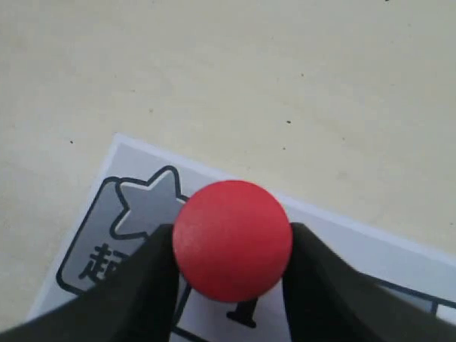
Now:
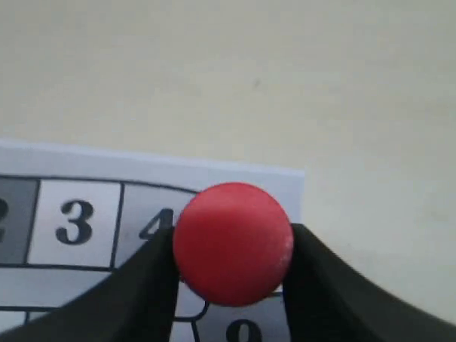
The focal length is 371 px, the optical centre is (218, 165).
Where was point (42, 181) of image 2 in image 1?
[442, 304]
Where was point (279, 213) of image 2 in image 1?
moved
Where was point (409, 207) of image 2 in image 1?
out of view
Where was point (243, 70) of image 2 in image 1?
out of view
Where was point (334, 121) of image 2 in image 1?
out of view
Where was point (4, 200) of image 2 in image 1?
hidden
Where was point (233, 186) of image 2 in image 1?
moved
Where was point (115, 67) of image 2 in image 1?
out of view
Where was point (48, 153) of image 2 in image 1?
[453, 266]
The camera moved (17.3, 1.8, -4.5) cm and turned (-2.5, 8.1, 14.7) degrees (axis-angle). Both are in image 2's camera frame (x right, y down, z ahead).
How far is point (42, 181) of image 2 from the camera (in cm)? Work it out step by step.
Match in image 1: (442, 304)
Lens distortion: small
Corrected for the turn = (442, 304) rotated by (2.5, -8.1, -14.7) degrees = (397, 227)
Parallax in x = 397 - 42 = 355 px
Pixels from centre = 397 - 218 = 179 px
Depth = (focal length * move right - pixels from centre * move ahead) / parallax = (371 * 17.3 - 179 * (-4.5)) / 355 = (6418.3 - (-805.5)) / 355 = 7223.8 / 355 = 20.3 cm
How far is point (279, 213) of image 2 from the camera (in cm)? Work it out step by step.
Match in image 1: it moved, so can't triangulate
Depth by eye: about 10.6 cm
